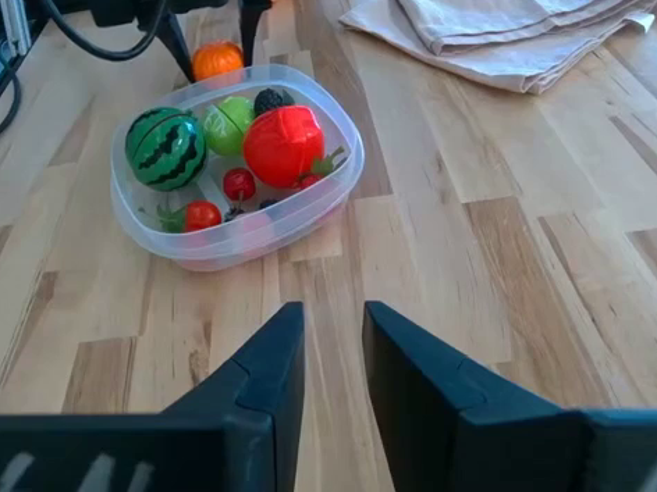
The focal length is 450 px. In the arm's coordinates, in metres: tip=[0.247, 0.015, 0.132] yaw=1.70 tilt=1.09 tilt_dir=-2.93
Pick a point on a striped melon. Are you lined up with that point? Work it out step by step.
Striped melon: at (166, 149)
Going straight down, the gripper lands at: (364, 475)
Gap right in the image ≈ -0.111 m
Gap up in the image ≈ 0.187 m
Image right, in the arm's axes = (cos(yaw), sin(yaw)) = (cos(1.70), sin(1.70)) = (-0.129, 0.992)
Image up, in the arm's axes = (-sin(yaw), cos(yaw)) = (-0.992, -0.129)
Move = gap right × image right + gap up × image up = -0.111 × (-0.129, 0.992) + 0.187 × (-0.992, -0.129) = (-0.171, -0.134) m
Goal = tip + move = (0.247, 0.015) + (-0.171, -0.134) = (0.076, -0.119) m
Distance to move = √((-0.171)² + (-0.134)²) = 0.217 m
Lined up (within 0.02 m)? 0.217 ≥ 0.02, so no
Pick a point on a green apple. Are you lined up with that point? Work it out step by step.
Green apple: at (230, 114)
Going straight down, the gripper lands at: (364, 475)
Gap right in the image ≈ -0.070 m
Gap up in the image ≈ 0.220 m
Image right, in the arm's axes = (cos(yaw), sin(yaw)) = (cos(1.70), sin(1.70)) = (-0.129, 0.992)
Image up, in the arm's axes = (-sin(yaw), cos(yaw)) = (-0.992, -0.129)
Move = gap right × image right + gap up × image up = -0.070 × (-0.129, 0.992) + 0.220 × (-0.992, -0.129) = (-0.209, -0.098) m
Goal = tip + move = (0.247, 0.015) + (-0.209, -0.098) = (0.038, -0.083) m
Distance to move = √((-0.209)² + (-0.098)²) = 0.231 m
Lined up (within 0.02 m)? 0.231 ≥ 0.02, so no
